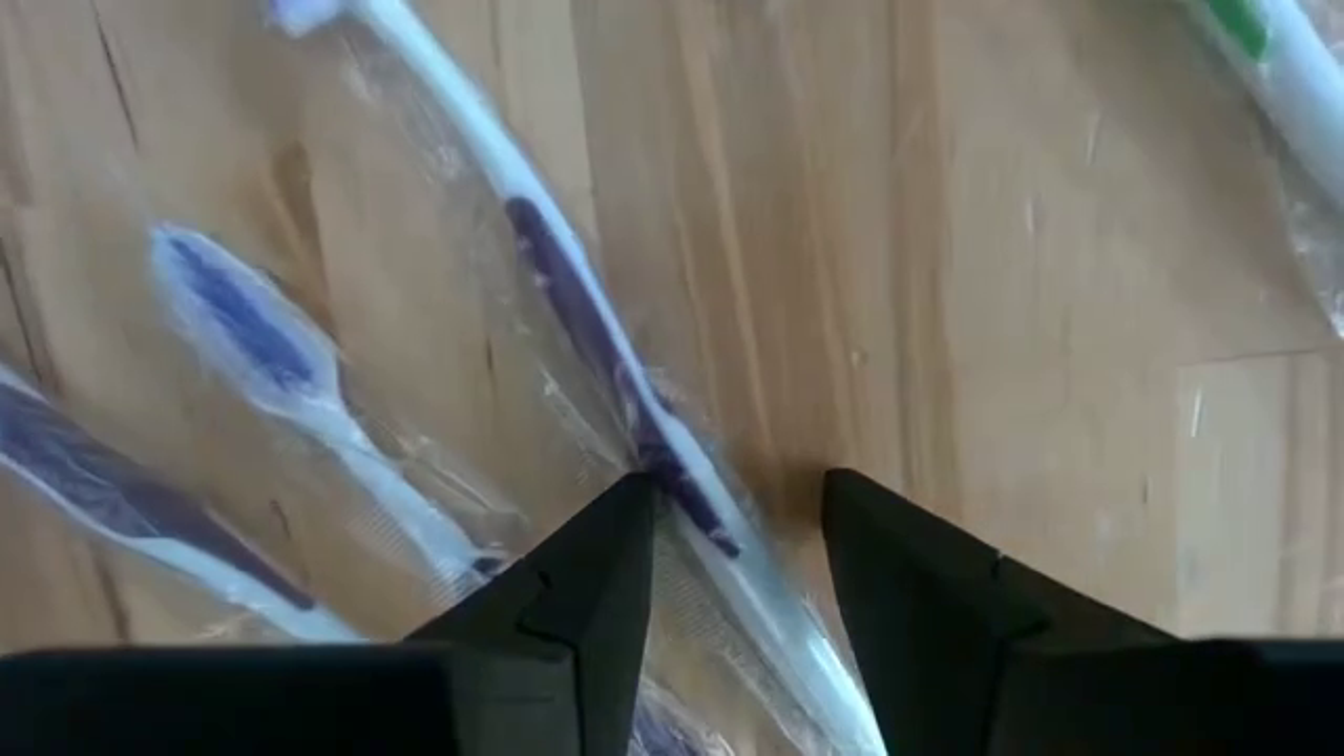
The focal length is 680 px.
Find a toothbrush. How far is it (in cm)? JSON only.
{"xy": [141, 515], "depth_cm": 11.1}
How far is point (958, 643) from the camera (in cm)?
6.6
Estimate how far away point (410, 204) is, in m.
0.104
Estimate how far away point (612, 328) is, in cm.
10.5
